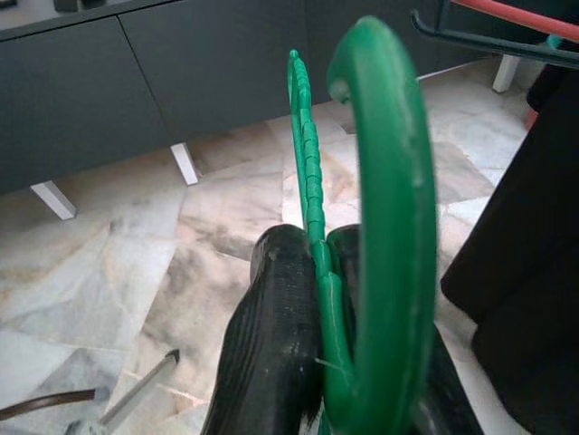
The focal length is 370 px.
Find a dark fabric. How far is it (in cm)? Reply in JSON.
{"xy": [276, 323], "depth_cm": 6.0}
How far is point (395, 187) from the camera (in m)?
0.048
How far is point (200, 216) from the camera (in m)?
1.042
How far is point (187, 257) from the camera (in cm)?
95.4
